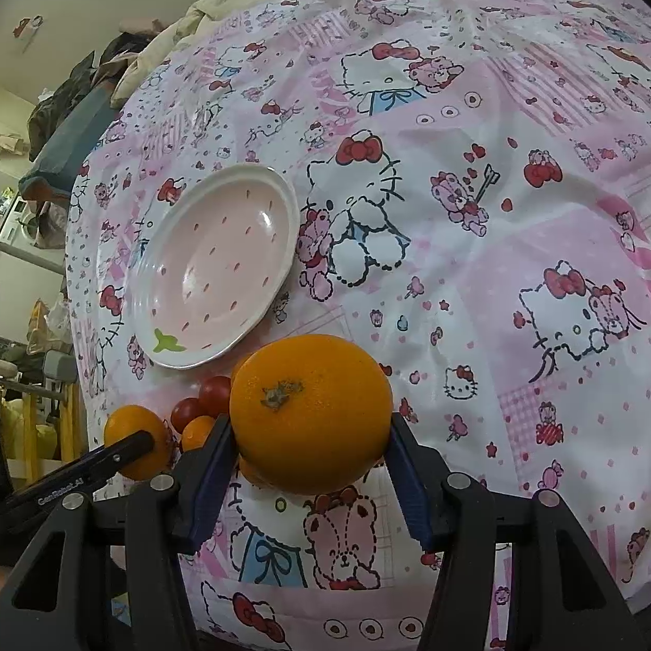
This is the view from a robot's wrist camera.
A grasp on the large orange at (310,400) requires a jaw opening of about 0.05 m.
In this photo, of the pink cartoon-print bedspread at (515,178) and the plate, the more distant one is the plate.
